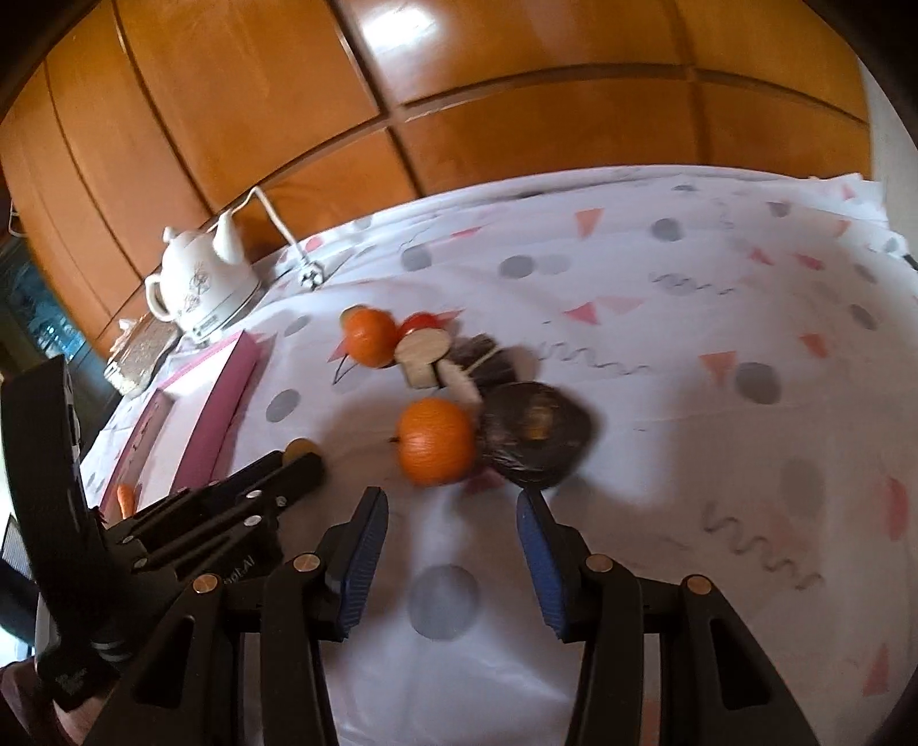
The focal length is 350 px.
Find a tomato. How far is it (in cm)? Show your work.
Pixel: (422, 319)
Edges: (398, 328), (437, 317)
Span in the image = √((437 - 398)² + (328 - 317)²) = 41 px
True span ≈ 2.7 cm
Distance from the camera = focal length · true span / span in the image = 350 · 2.7 / 41 = 23.0 cm
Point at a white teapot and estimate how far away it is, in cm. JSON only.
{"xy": [205, 280], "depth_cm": 39.1}
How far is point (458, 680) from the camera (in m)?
0.098
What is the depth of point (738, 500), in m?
0.105
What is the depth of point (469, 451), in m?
0.146
